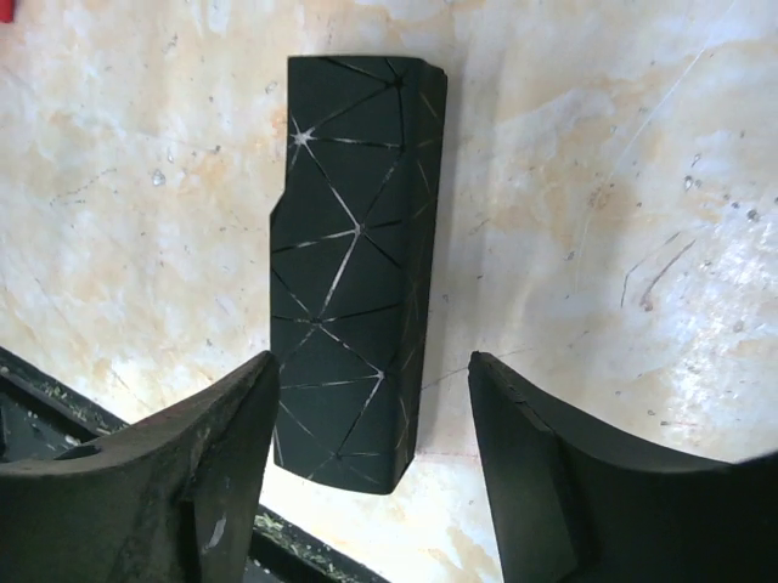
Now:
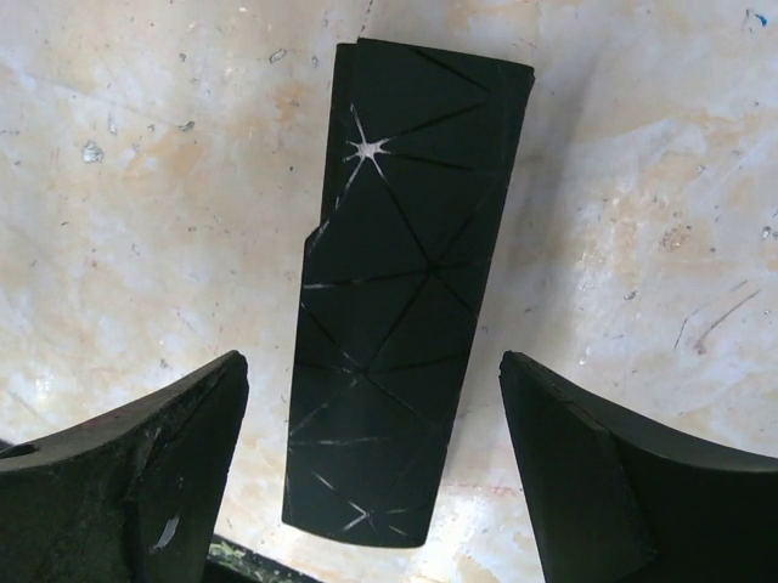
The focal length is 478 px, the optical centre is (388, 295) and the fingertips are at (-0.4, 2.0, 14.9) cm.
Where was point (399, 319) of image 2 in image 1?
[338, 274]
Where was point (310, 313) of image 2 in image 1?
[277, 275]
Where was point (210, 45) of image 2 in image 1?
[228, 87]
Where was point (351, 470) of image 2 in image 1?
[318, 412]
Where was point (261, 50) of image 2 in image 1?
[260, 85]
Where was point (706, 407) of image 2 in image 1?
[665, 367]
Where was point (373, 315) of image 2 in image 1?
[319, 272]
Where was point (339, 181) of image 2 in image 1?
[286, 166]
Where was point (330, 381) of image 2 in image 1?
[294, 331]
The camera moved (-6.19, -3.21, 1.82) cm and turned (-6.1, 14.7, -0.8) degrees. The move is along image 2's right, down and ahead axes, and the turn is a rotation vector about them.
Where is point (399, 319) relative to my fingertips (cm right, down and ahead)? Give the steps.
In image 1: (338, 274)
Lens distortion: small
With the camera's turn undone = (338, 274) rotated by (6.1, -14.7, 0.8) degrees = (207, 218)
Disparity in x = 207 - 399 = -192 px
Pixels from centre = 207 - 388 = -181 px
Depth = (focal length × move right - pixels from centre × move ahead) / disparity = (478 × (-6.19) - (-181) × 1.82) / (-192) = (-2958.82 - (-329.42)) / (-192) = -2629.4 / (-192) = 13.7 cm
Right of the camera = (x - centre x) × depth / focal length = (399 - 388) × 13.7 / 478 = 0.3 cm
Down from the camera = (y - centre y) × depth / focal length = (319 - 295) × 13.7 / 478 = 0.7 cm
From the fingertips = (right, down, depth) - fingertips = (0.3, 0.7, 13.7) - (-0.4, 2.0, 14.9) = (0.7, -1.3, -1.2) cm
Between the fingers? maybe
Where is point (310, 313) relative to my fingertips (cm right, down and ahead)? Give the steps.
In image 1: (277, 275)
Lens distortion: small
With the camera's turn undone = (277, 275) rotated by (6.1, -14.7, 0.8) degrees = (135, 216)
Disparity in x = 135 - 310 = -175 px
Pixels from centre = 135 - 388 = -253 px
Depth = (focal length × move right - pixels from centre × move ahead) / disparity = (478 × (-6.19) - (-253) × 1.82) / (-175) = (-2958.82 - (-460.46)) / (-175) = -2498.36 / (-175) = 14.3 cm
Right of the camera = (x - centre x) × depth / focal length = (310 - 388) × 14.3 / 478 = -2.3 cm
Down from the camera = (y - centre y) × depth / focal length = (313 - 295) × 14.3 / 478 = 0.5 cm
From the fingertips = (right, down, depth) - fingertips = (-2.3, 0.5, 14.3) - (-0.4, 2.0, 14.9) = (-1.9, -1.5, -0.6) cm
Between the fingers? maybe
